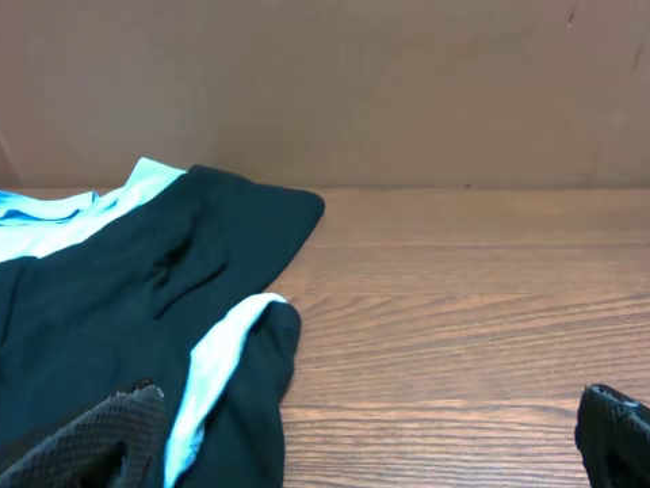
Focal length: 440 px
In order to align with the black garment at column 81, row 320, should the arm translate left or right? Left, no doubt.
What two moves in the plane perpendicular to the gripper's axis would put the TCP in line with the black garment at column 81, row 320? Move 21.0 cm left and 11.7 cm down.
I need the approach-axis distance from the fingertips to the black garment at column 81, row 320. Around 18.9 cm forward.
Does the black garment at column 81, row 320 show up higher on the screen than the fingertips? Yes.
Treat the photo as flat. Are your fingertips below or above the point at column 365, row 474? The fingertips appear above the point at column 365, row 474 in the photo.
